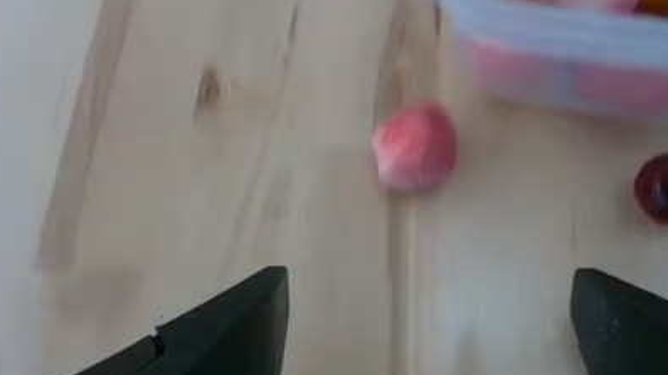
(1) Teleop here, how wide is the pink berry @ (x=414, y=148) so I can set the jaws?
Solution: My estimate is 2.7 centimeters.
(2) How far is the pink berry @ (x=414, y=148) from where the picture was taken?
Solution: It's roughly 17.0 centimeters from the lens.
